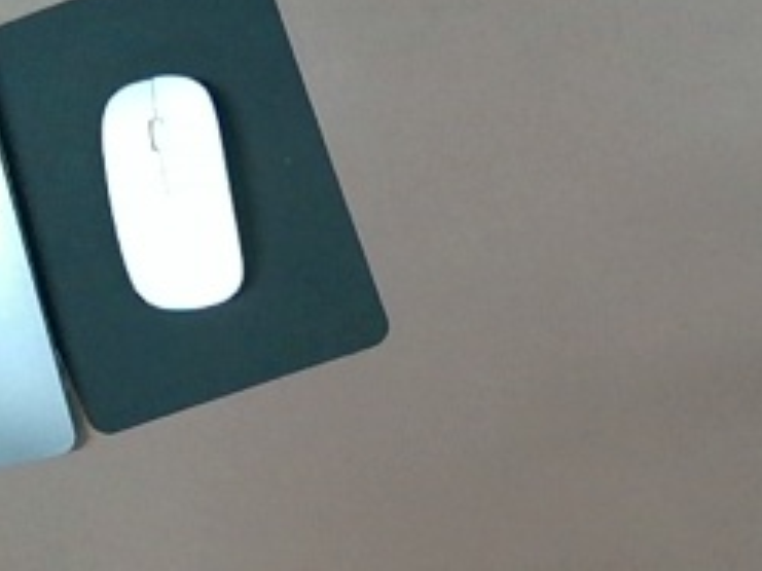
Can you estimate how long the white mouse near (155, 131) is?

Around 11.1 cm.

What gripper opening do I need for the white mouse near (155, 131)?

Around 5.7 cm.

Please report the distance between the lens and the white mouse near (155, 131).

Around 56.9 cm.

